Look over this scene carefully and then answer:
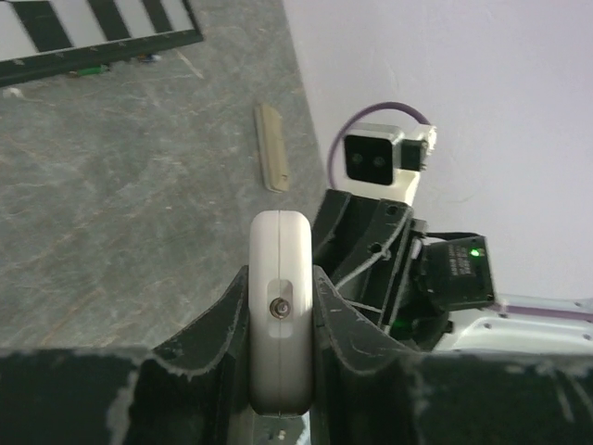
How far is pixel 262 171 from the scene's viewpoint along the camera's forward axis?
58.6 centimetres

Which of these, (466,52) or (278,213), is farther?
(466,52)

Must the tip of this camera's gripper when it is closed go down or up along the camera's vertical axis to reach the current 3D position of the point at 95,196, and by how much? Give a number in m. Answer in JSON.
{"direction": "up", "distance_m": 0.041}

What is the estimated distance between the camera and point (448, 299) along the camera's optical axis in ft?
1.081

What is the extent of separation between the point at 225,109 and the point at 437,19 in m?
0.450

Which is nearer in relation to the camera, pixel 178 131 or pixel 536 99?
pixel 178 131

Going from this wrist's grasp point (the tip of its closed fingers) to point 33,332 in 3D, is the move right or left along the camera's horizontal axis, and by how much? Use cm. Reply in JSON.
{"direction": "left", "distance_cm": 17.1}

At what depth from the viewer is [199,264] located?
1.397 feet

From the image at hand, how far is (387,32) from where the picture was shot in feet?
2.469

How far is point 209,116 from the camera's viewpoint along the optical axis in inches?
19.33

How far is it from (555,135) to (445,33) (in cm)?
25.9

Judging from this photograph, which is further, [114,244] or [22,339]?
[114,244]

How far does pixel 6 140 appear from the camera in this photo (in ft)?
0.882

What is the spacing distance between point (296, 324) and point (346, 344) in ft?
0.081

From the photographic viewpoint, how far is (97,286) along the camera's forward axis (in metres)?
0.312

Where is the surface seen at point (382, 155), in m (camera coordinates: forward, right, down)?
(0.299, 0.063, -0.050)

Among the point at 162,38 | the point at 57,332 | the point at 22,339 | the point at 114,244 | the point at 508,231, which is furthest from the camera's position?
the point at 508,231

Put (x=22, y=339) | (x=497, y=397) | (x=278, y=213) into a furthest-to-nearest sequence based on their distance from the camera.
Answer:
(x=22, y=339)
(x=278, y=213)
(x=497, y=397)

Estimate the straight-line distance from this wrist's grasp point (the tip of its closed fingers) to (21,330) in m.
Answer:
0.212

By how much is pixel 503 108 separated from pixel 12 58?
2.343ft

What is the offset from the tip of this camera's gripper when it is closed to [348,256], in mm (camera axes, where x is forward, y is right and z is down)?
(111, 39, 3)

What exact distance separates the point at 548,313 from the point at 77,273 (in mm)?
434

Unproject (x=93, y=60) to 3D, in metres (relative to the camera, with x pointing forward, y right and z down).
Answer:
(0.321, -0.167, -0.132)

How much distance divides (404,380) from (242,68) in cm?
60.5

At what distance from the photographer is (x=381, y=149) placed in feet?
0.976

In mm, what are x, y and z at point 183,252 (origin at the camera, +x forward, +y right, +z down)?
(407, -116, 31)

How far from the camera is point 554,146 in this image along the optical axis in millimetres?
687
